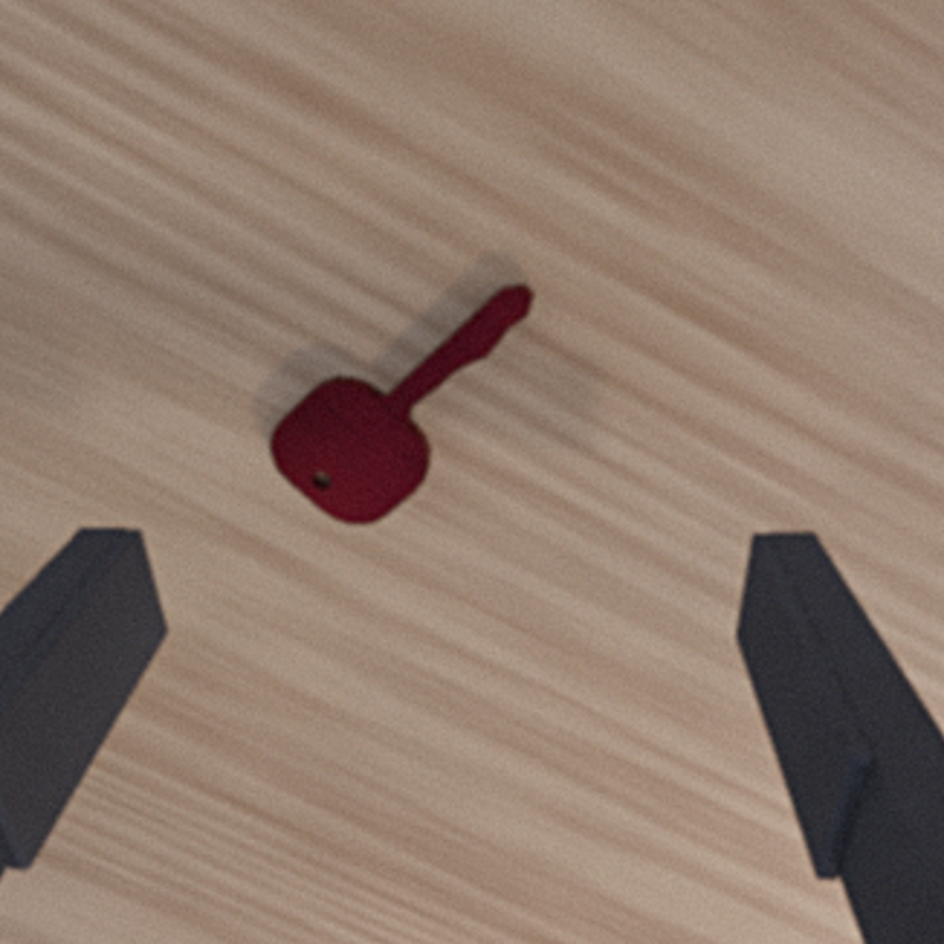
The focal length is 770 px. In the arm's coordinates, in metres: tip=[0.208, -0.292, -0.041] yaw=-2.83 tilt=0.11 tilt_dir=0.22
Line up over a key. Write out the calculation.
Key: at (380, 424)
Where the gripper would land: (497, 428)
Gap right in the image ≈ -0.021 m
Gap up in the image ≈ 0.001 m
Image right, in the arm's axes = (cos(yaw), sin(yaw)) = (cos(-2.83), sin(-2.83)) = (-0.952, -0.307)
Image up, in the arm's axes = (-sin(yaw), cos(yaw)) = (0.307, -0.952)
Move = gap right × image right + gap up × image up = -0.021 × (-0.952, -0.307) + 0.001 × (0.307, -0.952) = (0.020, 0.005) m
Goal = tip + move = (0.208, -0.292) + (0.020, 0.005) = (0.228, -0.287) m
Length of the move = √(0.020² + 0.005²) = 0.021 m
Lined up to begin with (within 0.02 m)? 0.021 ≥ 0.02, so no
